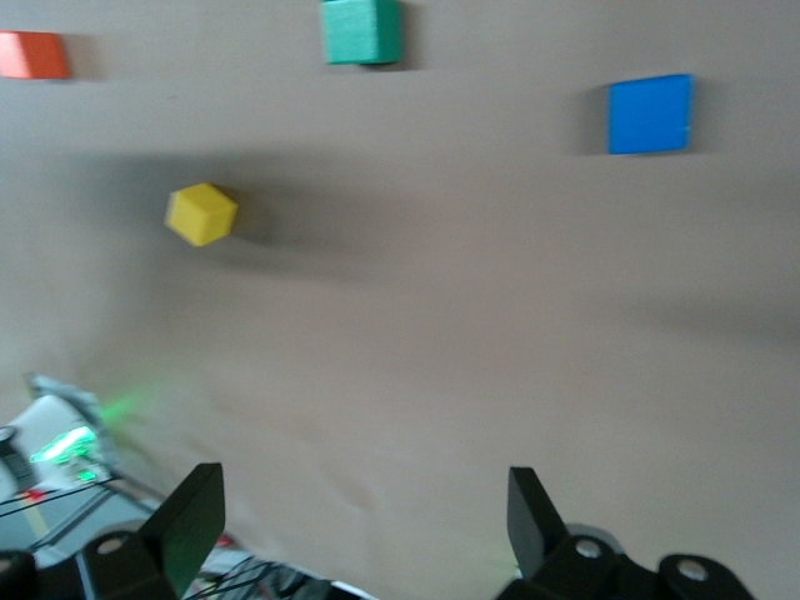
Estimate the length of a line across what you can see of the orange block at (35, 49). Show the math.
Actual size ≈ 5.1 cm
Opposite edges: (35, 33), (35, 78)
Size in pixels = 78 − 33 = 45 px
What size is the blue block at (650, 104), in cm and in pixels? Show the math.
Actual size ≈ 4.9 cm
Opposite edges: (650, 79), (650, 151)
Size in pixels = 151 − 79 = 72 px
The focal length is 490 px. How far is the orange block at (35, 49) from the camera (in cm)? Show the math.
Depth = focal length × actual size / size in pixels = 490 × 5.1 / 45 = 55.5 cm
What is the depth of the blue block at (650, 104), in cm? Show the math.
Depth = focal length × actual size / size in pixels = 490 × 4.9 / 72 = 33.3 cm
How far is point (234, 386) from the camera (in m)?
0.742
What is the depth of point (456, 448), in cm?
61.0
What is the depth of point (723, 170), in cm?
37.7
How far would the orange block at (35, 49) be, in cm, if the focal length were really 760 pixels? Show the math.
Depth = focal length × actual size / size in pixels = 760 × 5.1 / 45 = 86.1 cm
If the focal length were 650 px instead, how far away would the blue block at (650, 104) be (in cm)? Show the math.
Depth = focal length × actual size / size in pixels = 650 × 4.9 / 72 = 44.2 cm
